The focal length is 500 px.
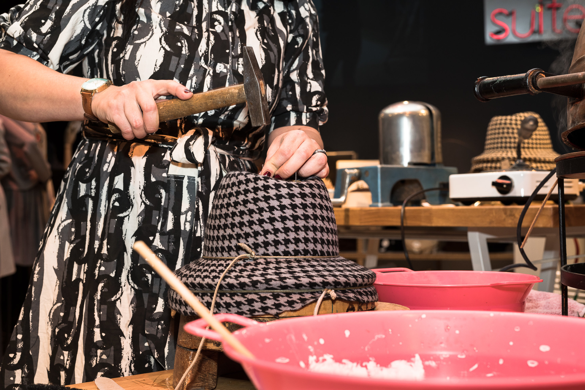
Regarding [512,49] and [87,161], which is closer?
[87,161]

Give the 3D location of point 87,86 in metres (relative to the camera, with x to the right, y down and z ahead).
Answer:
(-0.29, -0.15, 0.71)

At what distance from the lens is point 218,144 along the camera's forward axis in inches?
34.2

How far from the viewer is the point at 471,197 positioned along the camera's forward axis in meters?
1.61

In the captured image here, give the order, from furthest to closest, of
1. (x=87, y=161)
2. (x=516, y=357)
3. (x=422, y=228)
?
1. (x=422, y=228)
2. (x=87, y=161)
3. (x=516, y=357)

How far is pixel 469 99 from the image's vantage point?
14.2ft

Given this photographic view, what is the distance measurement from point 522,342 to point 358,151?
456 cm

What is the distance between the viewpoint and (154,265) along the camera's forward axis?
26cm

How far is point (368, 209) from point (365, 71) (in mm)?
3327

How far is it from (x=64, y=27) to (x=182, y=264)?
427 mm

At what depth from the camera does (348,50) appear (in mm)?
4875

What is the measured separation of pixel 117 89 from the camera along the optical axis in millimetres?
688

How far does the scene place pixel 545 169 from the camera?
5.58ft

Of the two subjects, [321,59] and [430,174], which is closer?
[321,59]

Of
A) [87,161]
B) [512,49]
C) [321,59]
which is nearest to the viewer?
[87,161]

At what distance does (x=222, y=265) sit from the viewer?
1.61 feet

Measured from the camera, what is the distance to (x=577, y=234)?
1.67 meters

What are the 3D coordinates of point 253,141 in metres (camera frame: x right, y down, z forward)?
(-0.07, -0.10, 0.93)

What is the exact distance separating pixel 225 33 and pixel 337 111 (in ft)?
13.5

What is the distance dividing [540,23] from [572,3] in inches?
137

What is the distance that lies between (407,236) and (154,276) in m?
1.45

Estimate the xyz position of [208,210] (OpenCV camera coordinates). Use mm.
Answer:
(-139, 26, 830)

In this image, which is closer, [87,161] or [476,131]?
[87,161]
